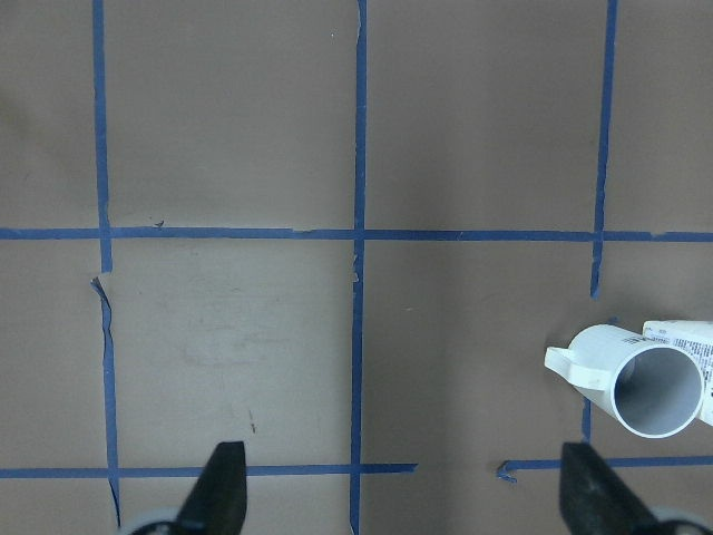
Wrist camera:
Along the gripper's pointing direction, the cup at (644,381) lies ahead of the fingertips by 342 millimeters.
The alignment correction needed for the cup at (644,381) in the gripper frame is 266 millimeters right and 92 millimeters down.
